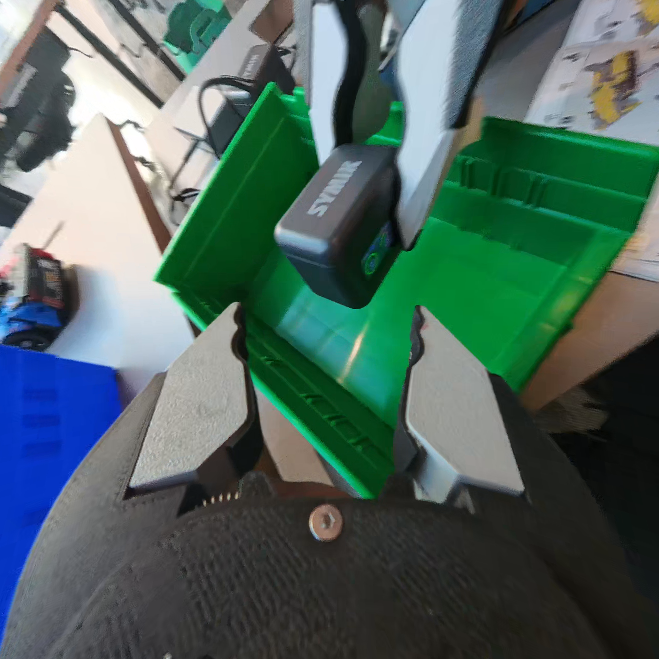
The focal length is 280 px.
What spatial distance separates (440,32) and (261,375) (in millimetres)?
189

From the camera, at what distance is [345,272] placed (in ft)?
0.462

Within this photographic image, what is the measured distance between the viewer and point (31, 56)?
1118 millimetres

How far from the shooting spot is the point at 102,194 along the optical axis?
1.352 feet

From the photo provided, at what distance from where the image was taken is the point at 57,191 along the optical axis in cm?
49.9

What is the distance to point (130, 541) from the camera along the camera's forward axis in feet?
0.166

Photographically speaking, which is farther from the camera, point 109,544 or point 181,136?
point 181,136

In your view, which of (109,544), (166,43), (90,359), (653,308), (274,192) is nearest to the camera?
(109,544)

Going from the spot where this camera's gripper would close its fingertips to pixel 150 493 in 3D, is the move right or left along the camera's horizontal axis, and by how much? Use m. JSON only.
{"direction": "left", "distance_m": 0.037}

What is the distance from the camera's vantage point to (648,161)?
0.125m

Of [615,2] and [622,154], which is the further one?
[615,2]

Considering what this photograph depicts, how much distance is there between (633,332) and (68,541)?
0.292m

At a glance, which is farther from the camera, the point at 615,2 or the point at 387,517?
the point at 615,2

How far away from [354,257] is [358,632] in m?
0.130

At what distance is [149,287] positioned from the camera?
0.309 m

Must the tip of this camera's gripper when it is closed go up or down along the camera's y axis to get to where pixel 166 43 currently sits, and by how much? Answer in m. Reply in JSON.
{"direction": "up", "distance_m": 1.582}

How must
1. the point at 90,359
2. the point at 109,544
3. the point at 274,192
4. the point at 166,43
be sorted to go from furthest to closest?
the point at 166,43
the point at 90,359
the point at 274,192
the point at 109,544

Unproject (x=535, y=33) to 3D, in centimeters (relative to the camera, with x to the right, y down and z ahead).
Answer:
(19.4, -27.9, 26.0)

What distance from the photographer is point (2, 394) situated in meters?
0.208

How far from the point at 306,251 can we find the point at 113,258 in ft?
1.160

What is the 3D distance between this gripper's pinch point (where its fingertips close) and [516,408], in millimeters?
99

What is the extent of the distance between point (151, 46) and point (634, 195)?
214.7 centimetres

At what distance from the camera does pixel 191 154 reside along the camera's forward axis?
42.9cm

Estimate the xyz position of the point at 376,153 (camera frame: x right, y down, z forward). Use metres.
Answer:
(0.024, -0.091, 0.144)

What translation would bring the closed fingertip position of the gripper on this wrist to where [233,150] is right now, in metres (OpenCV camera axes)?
(-0.087, -0.148, 0.099)

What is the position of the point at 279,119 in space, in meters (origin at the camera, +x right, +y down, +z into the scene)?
(-0.048, -0.201, 0.265)

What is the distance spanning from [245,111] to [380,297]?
0.989ft
